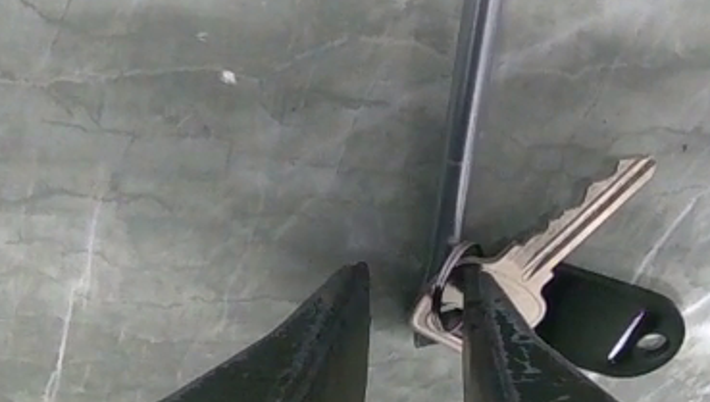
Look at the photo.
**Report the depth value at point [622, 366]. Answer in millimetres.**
around 167 millimetres

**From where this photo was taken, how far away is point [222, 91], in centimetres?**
around 13.8 centimetres

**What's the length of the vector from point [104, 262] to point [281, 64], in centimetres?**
around 4.9 centimetres

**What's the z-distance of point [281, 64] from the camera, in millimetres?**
around 136 millimetres

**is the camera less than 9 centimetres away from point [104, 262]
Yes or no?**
no

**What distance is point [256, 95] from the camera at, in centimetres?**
around 13.8 centimetres

